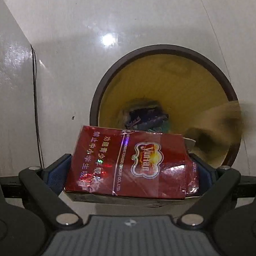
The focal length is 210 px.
approx. length of the red cigarette pack located at (130,163) ... 8 centimetres
the round bin located at (99,96) depth value ... 30 centimetres
the red cigarette pack located at (130,163) z distance from camera ... 13 centimetres
